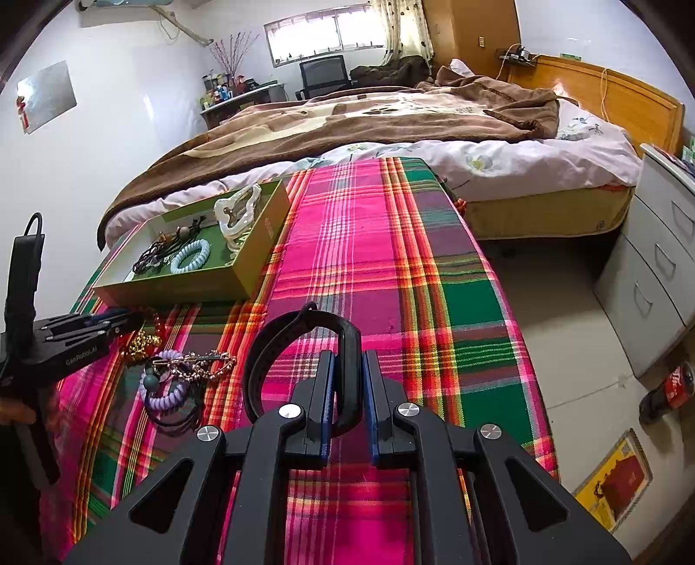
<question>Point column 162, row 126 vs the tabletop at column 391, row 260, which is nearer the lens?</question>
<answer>The tabletop at column 391, row 260.</answer>
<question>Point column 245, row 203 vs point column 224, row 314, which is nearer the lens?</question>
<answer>Point column 224, row 314.</answer>
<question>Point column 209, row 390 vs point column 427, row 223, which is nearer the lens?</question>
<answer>Point column 209, row 390.</answer>
